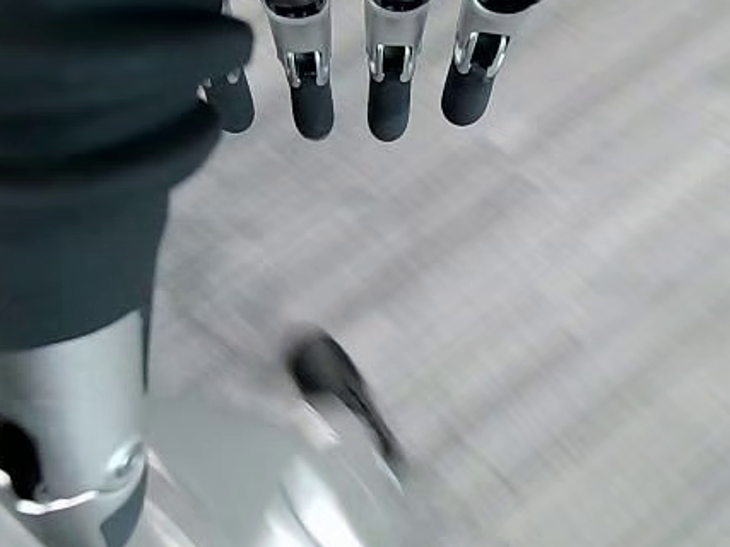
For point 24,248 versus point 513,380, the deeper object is point 513,380.
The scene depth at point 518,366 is 59 centimetres.
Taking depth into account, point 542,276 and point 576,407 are 14 centimetres apart.
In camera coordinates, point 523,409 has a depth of 59 centimetres.
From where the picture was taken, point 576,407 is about 59 centimetres away.
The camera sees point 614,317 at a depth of 60 centimetres.
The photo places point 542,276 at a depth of 61 centimetres.
